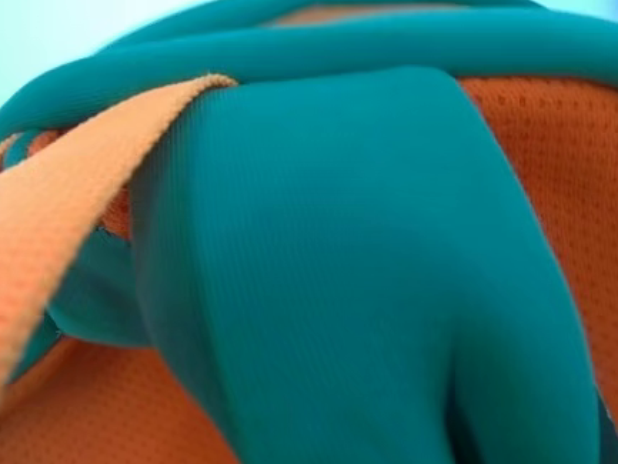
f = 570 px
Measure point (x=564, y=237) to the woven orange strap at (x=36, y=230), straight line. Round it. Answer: 3 inches
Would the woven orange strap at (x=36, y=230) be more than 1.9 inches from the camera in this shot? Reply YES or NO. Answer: YES
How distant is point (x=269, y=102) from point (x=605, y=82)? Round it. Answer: 2 inches
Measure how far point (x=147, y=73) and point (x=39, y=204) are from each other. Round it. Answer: 1 inch
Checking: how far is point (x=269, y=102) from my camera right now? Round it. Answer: 3 inches
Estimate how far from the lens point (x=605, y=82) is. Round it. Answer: 3 inches
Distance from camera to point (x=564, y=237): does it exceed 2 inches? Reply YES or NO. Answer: YES
